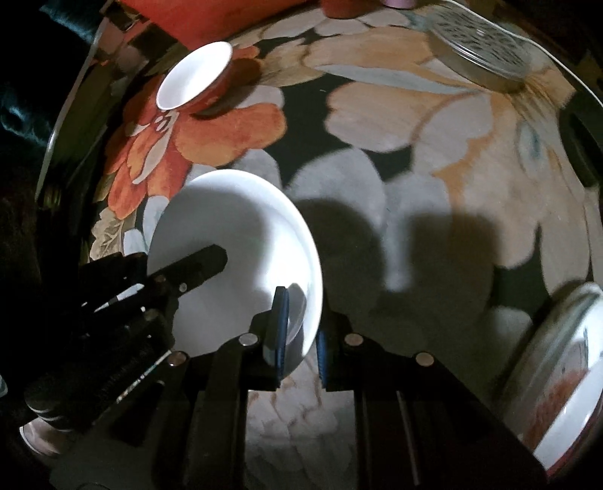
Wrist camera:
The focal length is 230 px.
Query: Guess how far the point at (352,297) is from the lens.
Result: 6.6 inches
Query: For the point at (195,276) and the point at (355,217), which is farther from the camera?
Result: the point at (355,217)
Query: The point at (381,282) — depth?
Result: 6.4 inches
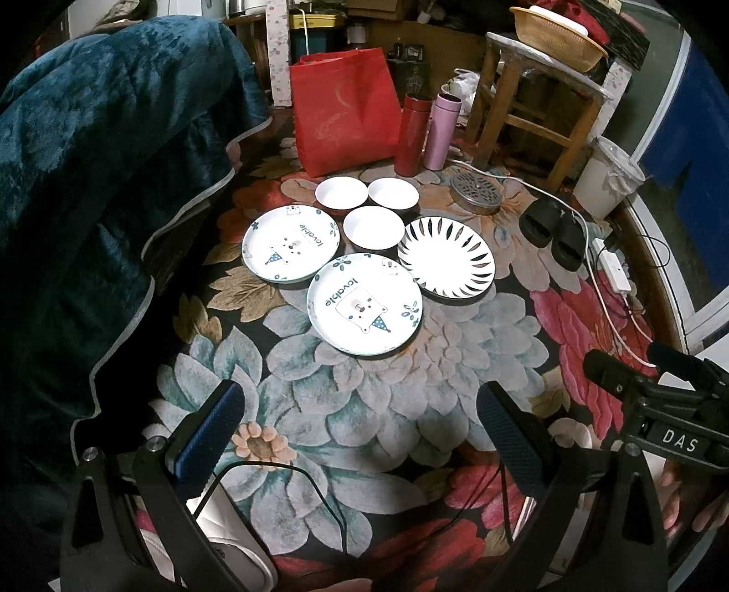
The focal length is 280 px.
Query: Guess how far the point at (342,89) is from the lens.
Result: 17.3 inches
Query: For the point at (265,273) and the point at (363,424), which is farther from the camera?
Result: the point at (265,273)
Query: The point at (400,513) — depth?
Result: 12.6 inches
